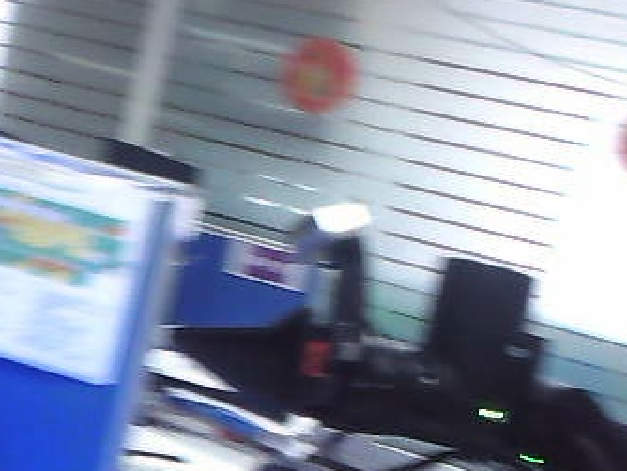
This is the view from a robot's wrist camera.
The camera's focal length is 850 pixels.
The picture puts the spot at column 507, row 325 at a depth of 512 millimetres.
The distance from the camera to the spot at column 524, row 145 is 1854 millimetres.
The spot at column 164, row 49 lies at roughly 1995 millimetres from the camera.
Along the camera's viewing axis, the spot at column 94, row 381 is 771 millimetres out.
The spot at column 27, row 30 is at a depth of 2037 millimetres.
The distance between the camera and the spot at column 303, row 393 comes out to 474 millimetres.
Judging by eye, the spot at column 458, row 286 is 524 millimetres from the camera.
